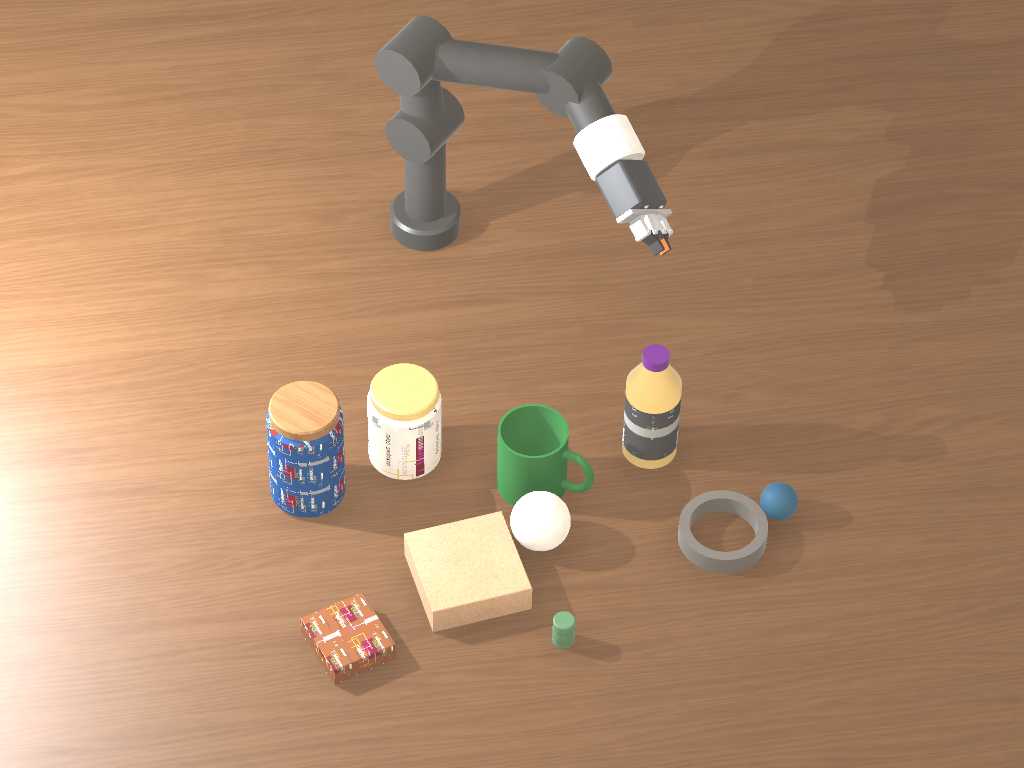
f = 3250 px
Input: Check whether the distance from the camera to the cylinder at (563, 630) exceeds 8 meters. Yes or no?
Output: No.
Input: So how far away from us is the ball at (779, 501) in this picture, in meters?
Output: Roughly 3.61 meters.
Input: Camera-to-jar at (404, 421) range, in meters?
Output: Roughly 3.59 meters.
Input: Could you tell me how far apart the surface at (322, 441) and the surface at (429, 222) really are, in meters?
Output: Roughly 0.45 meters.
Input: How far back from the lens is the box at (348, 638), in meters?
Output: Roughly 3.49 meters.
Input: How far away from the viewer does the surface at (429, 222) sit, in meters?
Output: Roughly 3.88 meters.
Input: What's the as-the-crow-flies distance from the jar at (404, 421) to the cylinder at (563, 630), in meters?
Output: Roughly 0.30 meters.
